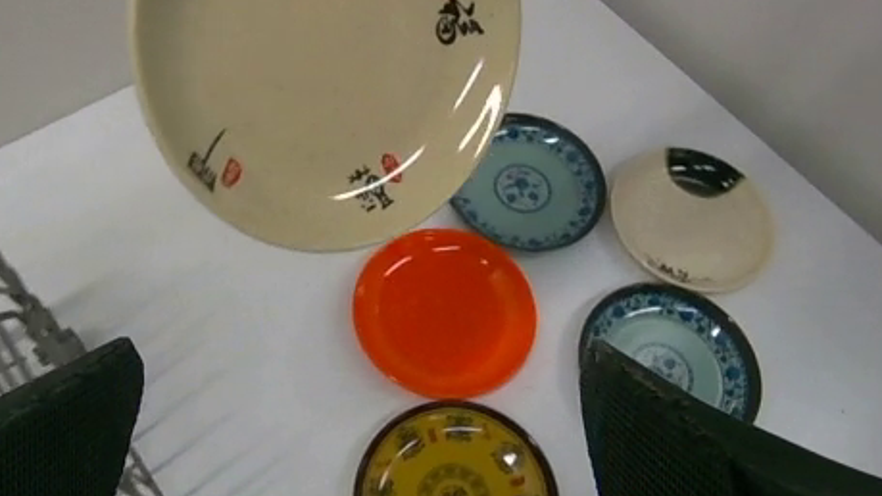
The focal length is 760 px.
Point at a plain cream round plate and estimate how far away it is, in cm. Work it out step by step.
Position in the image: (690, 220)
Endpoints: (612, 192), (770, 245)
Size in pixels = sqrt((770 - 612)**2 + (245 - 192)**2) = 167 px
Real size ~ 15.0 cm
Distance from the camera = focal length * real size / size in pixels = 760 * 15.0 / 167 = 68.3 cm
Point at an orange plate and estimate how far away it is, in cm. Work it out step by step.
Position in the image: (444, 308)
Endpoints: (354, 313), (535, 313)
Size in pixels = 535 - 354 = 181 px
Real size ~ 14.8 cm
Distance from the camera = focal length * real size / size in pixels = 760 * 14.8 / 181 = 62.1 cm
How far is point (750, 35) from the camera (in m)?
0.72
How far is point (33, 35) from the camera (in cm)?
60.5
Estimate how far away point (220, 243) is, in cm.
64.4
